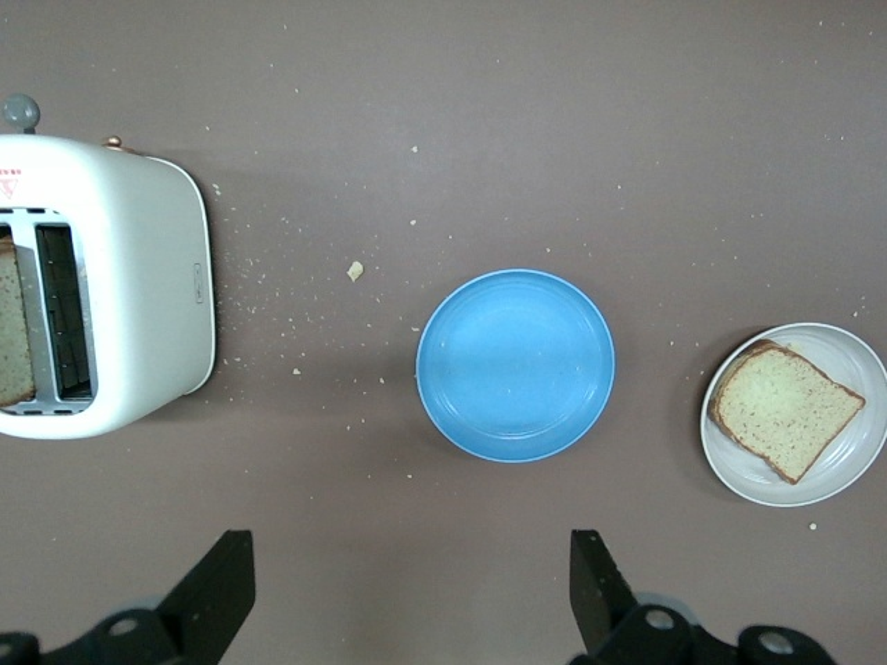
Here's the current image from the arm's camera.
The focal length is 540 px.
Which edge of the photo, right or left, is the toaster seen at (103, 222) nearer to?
Left.
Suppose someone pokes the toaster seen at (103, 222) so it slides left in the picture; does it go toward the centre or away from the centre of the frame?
Away from the centre.
